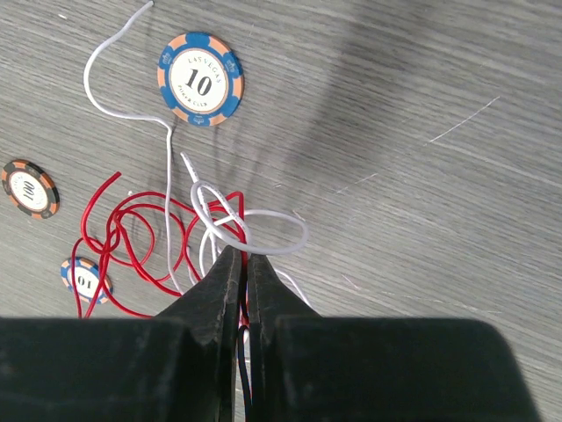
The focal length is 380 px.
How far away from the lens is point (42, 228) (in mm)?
242

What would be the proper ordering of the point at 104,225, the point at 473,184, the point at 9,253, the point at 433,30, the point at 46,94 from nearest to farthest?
the point at 433,30 → the point at 473,184 → the point at 46,94 → the point at 104,225 → the point at 9,253

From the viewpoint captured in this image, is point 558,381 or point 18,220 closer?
point 558,381

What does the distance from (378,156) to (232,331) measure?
0.11m

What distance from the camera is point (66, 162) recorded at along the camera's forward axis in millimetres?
208

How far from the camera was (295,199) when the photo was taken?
0.616 ft

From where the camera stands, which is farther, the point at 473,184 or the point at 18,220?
the point at 18,220

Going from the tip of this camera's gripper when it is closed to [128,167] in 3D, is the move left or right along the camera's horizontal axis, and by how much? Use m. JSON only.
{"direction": "left", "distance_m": 0.068}

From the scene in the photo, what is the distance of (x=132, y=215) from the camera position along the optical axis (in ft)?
0.71

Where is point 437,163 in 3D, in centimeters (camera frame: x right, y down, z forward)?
(6.5, -2.0, 16.4)

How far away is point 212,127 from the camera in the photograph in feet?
0.58

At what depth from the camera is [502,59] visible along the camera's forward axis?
0.14 metres

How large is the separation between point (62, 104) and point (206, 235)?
0.336 ft

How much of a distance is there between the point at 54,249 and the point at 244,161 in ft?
0.53

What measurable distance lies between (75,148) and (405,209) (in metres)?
0.17

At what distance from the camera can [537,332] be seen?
196 millimetres

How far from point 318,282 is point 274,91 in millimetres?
105

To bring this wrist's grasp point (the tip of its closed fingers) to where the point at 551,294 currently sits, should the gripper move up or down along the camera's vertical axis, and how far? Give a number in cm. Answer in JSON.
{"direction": "down", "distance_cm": 2.1}

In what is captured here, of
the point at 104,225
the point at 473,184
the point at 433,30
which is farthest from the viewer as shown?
the point at 104,225

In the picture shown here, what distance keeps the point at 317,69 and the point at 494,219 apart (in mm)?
100

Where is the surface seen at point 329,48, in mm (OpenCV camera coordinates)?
(19, -63, 150)

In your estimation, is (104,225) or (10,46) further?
(104,225)

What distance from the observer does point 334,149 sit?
0.17m

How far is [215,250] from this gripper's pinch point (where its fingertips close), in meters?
0.07

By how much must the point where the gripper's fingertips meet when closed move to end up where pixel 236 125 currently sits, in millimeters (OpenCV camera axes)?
(-6, -57, 26)

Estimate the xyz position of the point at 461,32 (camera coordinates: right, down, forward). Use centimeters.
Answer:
(6.3, -6.3, 13.8)

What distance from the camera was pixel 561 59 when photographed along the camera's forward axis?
5.38 inches
